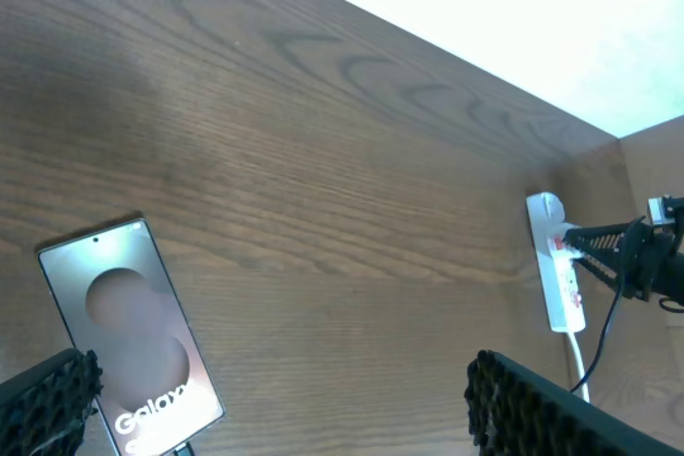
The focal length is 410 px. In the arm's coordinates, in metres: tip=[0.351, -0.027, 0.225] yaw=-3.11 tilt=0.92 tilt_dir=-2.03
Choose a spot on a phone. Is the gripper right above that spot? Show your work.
Phone: at (110, 285)
Where the gripper would land: (108, 365)
Offset right in the picture ≈ -0.006 m
Offset up in the picture ≈ 0.053 m
Picture right, in the arm's axes = (cos(yaw), sin(yaw)) = (cos(-3.11), sin(-3.11)) = (-1.000, -0.032)
Picture up, in the arm's axes = (-sin(yaw), cos(yaw)) = (0.032, -1.000)
Move = offset right · picture right + offset up · picture up = -0.006 · (-1.000, -0.032) + 0.053 · (0.032, -1.000) = (0.008, -0.053) m
Goal = tip + move = (0.351, -0.027) + (0.008, -0.053) = (0.359, -0.080) m
Distance to move = √(0.008² + (-0.053)²) = 0.054 m
Lined up (within 0.02 m)? 0.054 ≥ 0.02, so no
